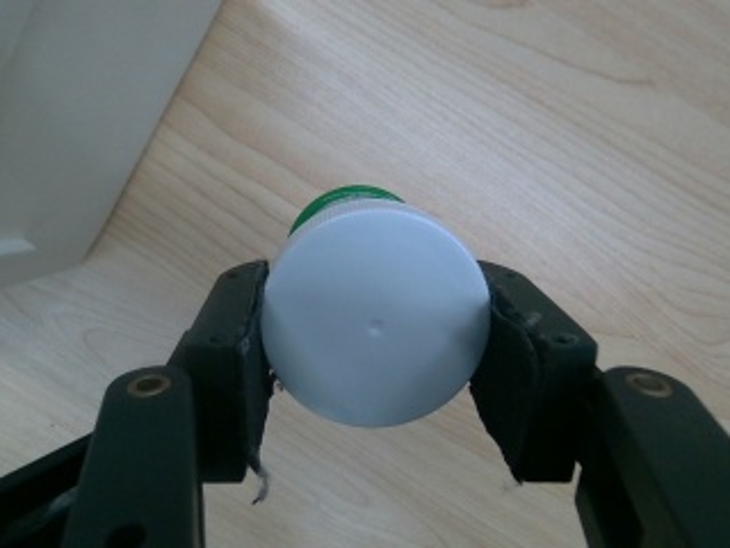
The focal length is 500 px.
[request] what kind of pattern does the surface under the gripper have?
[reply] light wood grain
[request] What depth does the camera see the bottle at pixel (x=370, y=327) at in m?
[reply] 0.086 metres
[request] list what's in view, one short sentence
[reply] Two black gripper fingers, a round white-lidded container with a bit of green showing, a wood-grain surface and part of a white object in the corner.
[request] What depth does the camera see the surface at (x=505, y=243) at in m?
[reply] 0.228 metres
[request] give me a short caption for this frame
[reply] Gripper holding a white-lidded container
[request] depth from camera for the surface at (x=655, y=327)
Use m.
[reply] 0.240 metres
